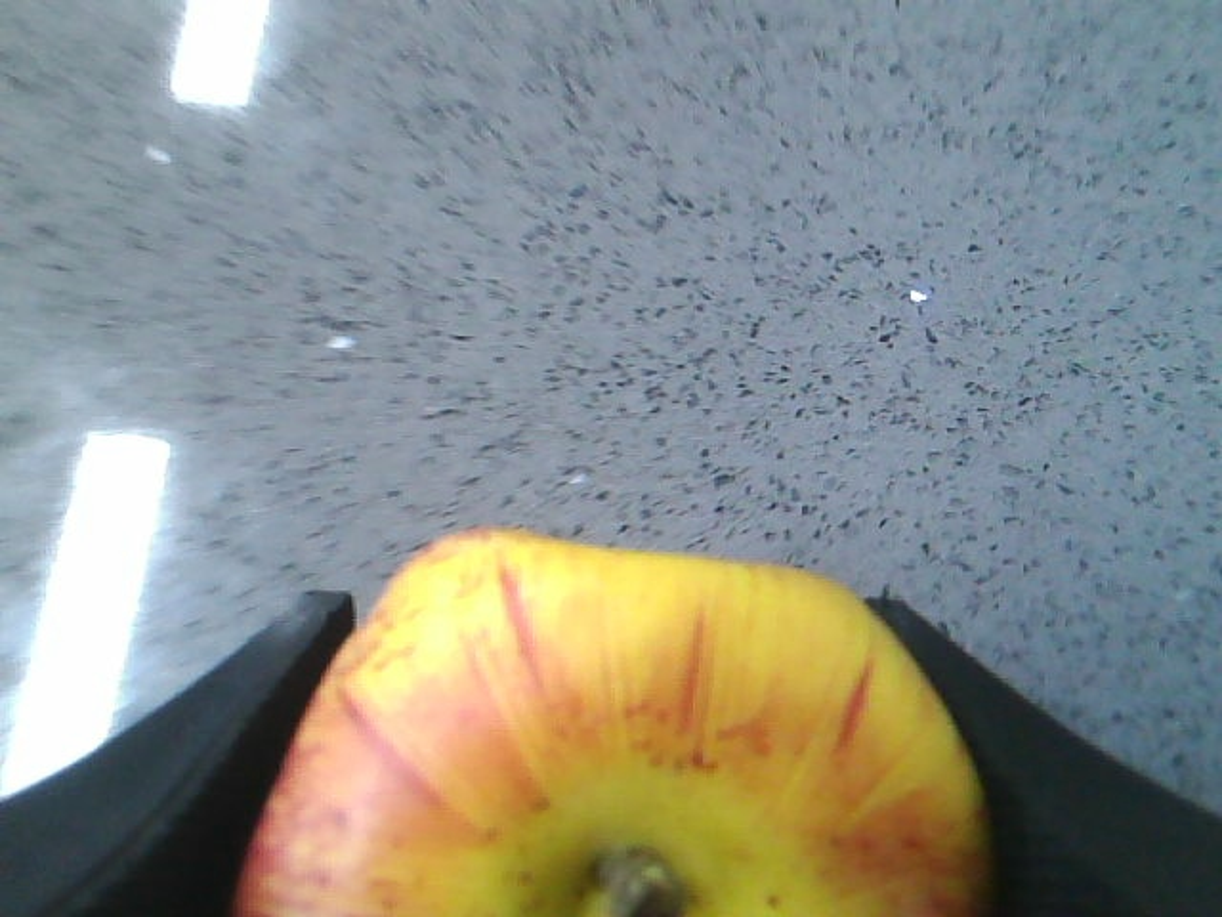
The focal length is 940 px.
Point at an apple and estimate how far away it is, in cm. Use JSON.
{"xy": [558, 726], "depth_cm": 7.9}
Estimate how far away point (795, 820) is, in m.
0.082
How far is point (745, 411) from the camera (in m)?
0.221
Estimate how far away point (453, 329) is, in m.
0.226
